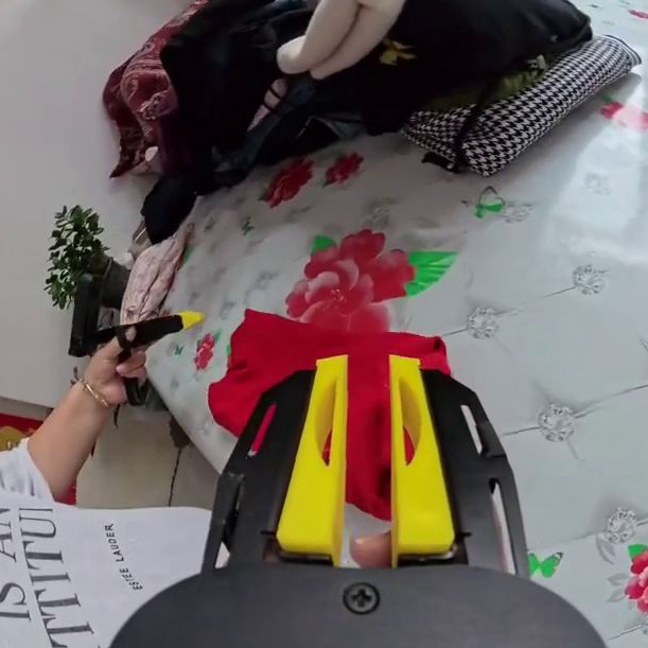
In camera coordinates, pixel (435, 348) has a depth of 27.6 centimeters.
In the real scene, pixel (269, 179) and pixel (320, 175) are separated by 18.8 centimeters, point to point.
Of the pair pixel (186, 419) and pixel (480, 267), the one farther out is pixel (186, 419).
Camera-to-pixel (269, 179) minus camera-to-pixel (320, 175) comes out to 13.1 centimeters.
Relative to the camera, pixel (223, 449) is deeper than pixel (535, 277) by 19.3 centimeters.
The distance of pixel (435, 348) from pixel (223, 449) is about 36.2 centimeters.
